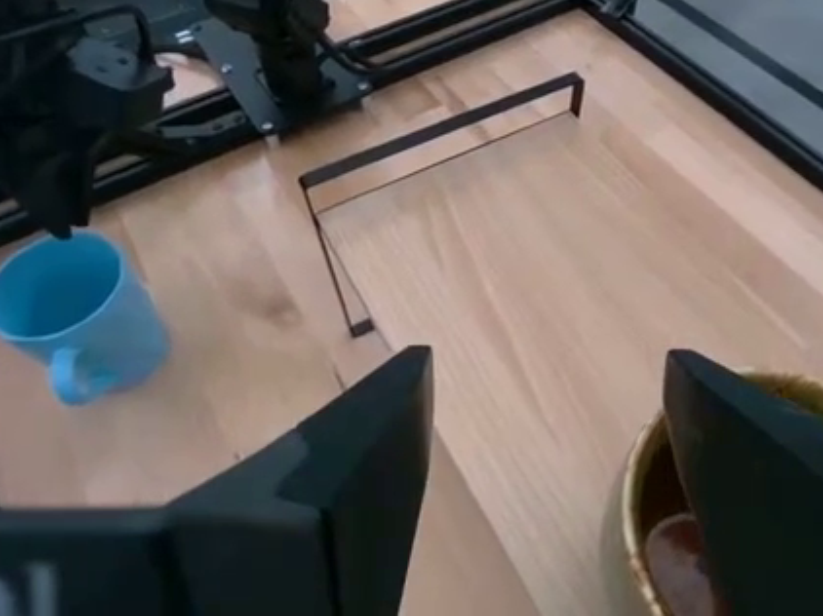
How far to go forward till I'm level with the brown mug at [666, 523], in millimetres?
130 millimetres
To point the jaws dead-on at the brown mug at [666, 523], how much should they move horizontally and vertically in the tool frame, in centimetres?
Right by 6.4 centimetres and down by 15.3 centimetres
